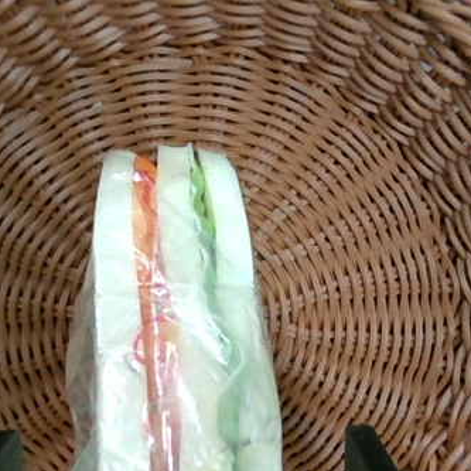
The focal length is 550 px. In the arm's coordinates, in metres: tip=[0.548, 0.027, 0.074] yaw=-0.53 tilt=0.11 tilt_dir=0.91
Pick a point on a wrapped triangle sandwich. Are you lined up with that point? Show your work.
Wrapped triangle sandwich: at (176, 369)
Spot straight below the gripper: (180, 410)
Error right in the picture ≈ 0.000 m
Error up in the picture ≈ 0.017 m
Picture right, in the arm's axes = (cos(yaw), sin(yaw)) = (cos(-0.53), sin(-0.53)) = (0.863, -0.506)
Picture up, in the arm's axes = (-sin(yaw), cos(yaw)) = (0.506, 0.863)
Move = error right × picture right + error up × picture up = 0.000 × (0.863, -0.506) + 0.017 × (0.506, 0.863) = (0.009, 0.015) m
Target = tip + move = (0.548, 0.027) + (0.009, 0.015) = (0.557, 0.042) m
Distance to move = √(0.009² + 0.015²) = 0.017 m
Lined up (within 0.02 m)? 0.017 < 0.02, so yes
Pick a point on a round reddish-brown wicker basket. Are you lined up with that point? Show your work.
Round reddish-brown wicker basket: at (443, 242)
Spot straight below the gripper: (180, 410)
Error right in the picture ≈ 0.105 m
Error up in the picture ≈ 0.045 m
Picture right, in the arm's axes = (cos(yaw), sin(yaw)) = (cos(-0.53), sin(-0.53)) = (0.863, -0.506)
Picture up, in the arm's axes = (-sin(yaw), cos(yaw)) = (0.506, 0.863)
Move = error right × picture right + error up × picture up = 0.105 × (0.863, -0.506) + 0.045 × (0.506, 0.863) = (0.113, -0.014) m
Target = tip + move = (0.548, 0.027) + (0.113, -0.014) = (0.661, 0.013) m
Distance to move = √(0.113² + (-0.014)²) = 0.114 m
Lined up (within 0.02 m)? 0.114 ≥ 0.02, so no
